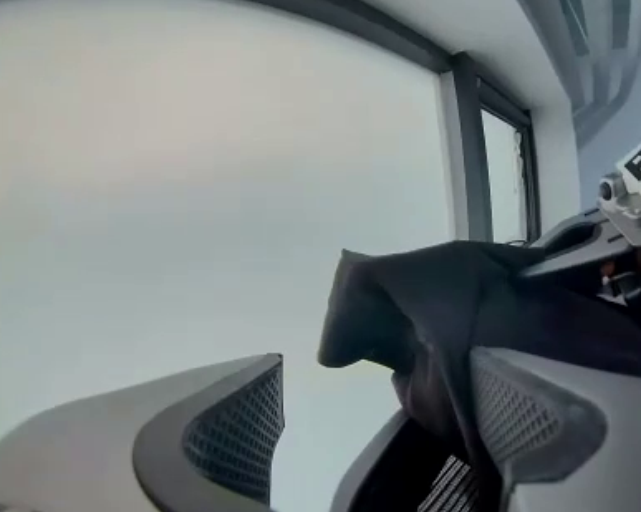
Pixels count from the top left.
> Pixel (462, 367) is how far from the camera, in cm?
8.0cm
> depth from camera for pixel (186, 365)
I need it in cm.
43.4cm
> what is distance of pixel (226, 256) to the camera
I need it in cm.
45.9cm
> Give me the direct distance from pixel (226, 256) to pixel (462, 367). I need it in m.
0.442m
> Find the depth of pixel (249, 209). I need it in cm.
47.2cm
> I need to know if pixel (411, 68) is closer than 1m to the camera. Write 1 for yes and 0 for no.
1
